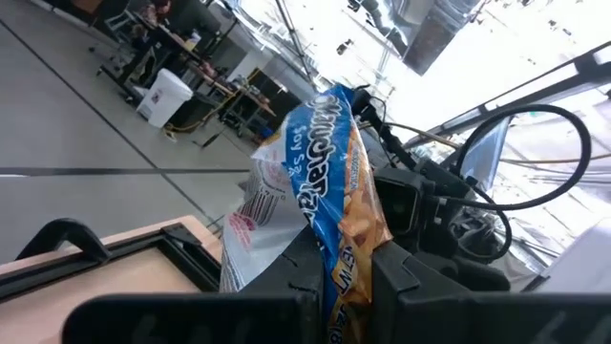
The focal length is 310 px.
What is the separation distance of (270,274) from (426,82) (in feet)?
15.548

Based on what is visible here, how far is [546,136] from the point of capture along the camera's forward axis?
332.7 centimetres

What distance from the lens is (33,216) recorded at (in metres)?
1.577

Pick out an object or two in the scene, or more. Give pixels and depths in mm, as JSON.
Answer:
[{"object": "blue-yellow packet", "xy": [340, 272], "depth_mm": 76}]

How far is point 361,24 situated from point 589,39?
292.4 cm

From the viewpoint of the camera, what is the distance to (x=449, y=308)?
39 mm

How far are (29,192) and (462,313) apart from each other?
7.404 feet

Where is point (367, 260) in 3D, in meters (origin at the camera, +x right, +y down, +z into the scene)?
(0.014, 0.020, 0.074)

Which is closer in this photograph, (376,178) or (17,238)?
(376,178)

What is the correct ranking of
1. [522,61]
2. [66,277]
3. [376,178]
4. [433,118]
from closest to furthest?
1. [376,178]
2. [66,277]
3. [522,61]
4. [433,118]

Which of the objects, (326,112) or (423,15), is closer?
(326,112)

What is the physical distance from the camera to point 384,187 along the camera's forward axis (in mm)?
259

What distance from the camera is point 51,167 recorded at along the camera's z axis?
6.403ft

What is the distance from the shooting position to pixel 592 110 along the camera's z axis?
2601mm

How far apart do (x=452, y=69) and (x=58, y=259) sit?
4.130 m

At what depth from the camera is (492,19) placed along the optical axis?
2.804 m

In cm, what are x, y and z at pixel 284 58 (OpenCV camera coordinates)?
(-42.0, -201.0, 534.7)

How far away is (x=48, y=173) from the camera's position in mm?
1897
